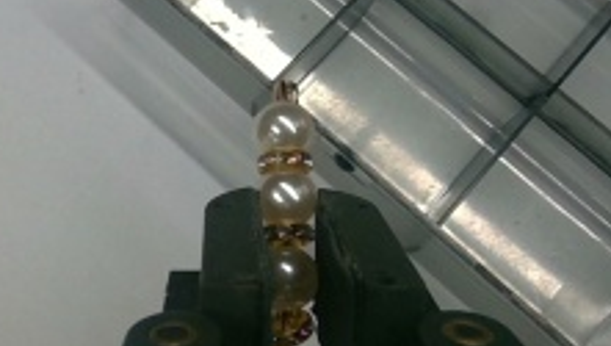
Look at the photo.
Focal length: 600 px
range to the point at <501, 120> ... 19.7 centimeters
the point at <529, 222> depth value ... 19.1 centimeters
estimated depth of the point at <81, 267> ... 17.3 centimeters
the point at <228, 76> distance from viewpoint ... 17.1 centimeters
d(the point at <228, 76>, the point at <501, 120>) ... 8.8 centimeters
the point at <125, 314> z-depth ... 17.2 centimeters
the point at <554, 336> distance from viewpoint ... 15.3 centimeters
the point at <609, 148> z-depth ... 18.7 centimeters
